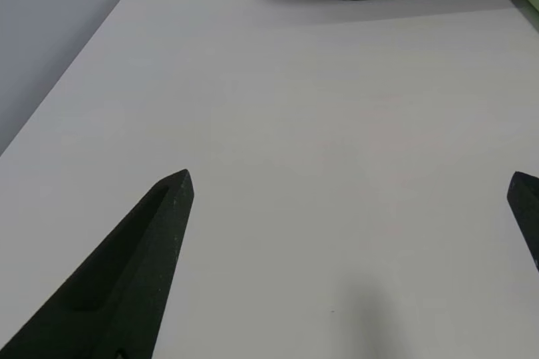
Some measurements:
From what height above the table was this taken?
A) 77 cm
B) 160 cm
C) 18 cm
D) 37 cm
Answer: C
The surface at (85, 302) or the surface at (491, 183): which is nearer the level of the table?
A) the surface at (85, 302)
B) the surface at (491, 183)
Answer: B
